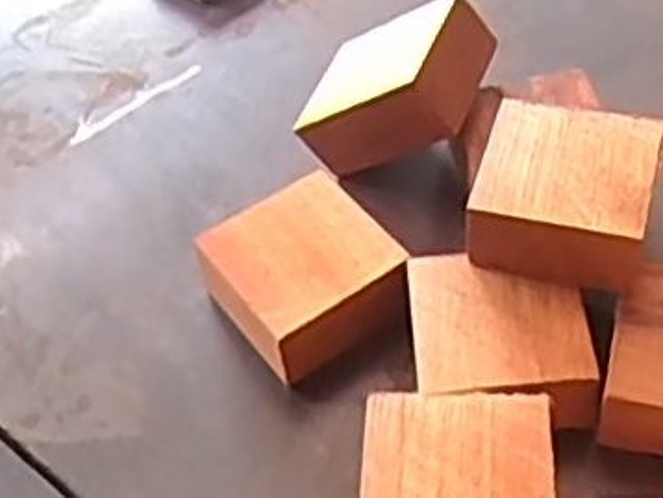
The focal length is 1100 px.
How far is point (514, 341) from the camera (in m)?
0.34
